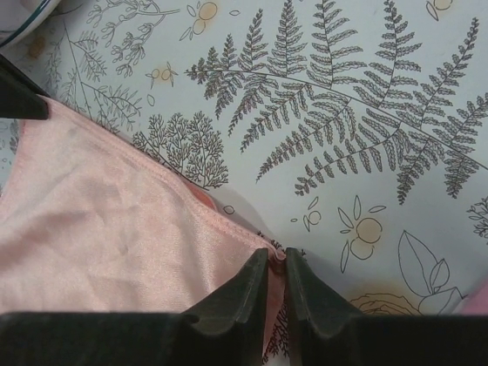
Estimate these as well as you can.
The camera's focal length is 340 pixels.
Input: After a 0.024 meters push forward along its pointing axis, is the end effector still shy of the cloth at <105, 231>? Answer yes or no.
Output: yes
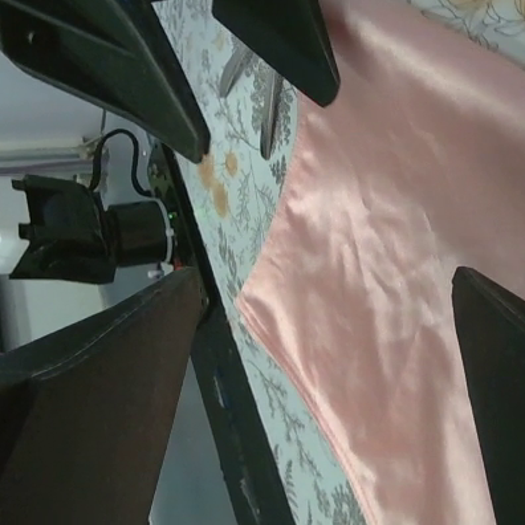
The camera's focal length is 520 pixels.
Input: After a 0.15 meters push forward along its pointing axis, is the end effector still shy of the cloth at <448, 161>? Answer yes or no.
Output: no
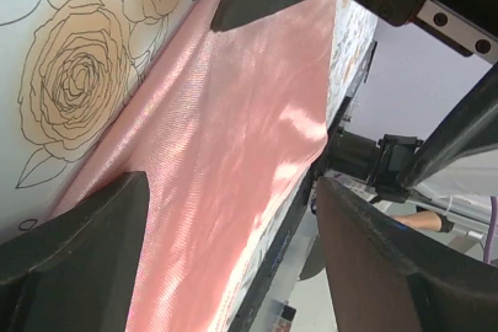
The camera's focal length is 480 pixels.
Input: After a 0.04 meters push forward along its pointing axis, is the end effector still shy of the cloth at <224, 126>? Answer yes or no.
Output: yes
